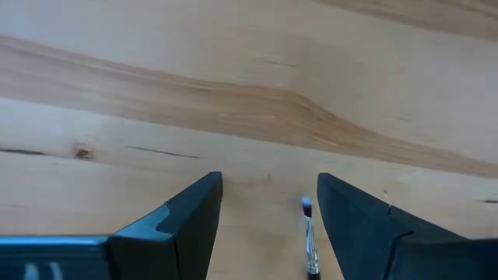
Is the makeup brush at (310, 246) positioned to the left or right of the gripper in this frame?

From the hand's current position, the makeup brush at (310, 246) is to the right.

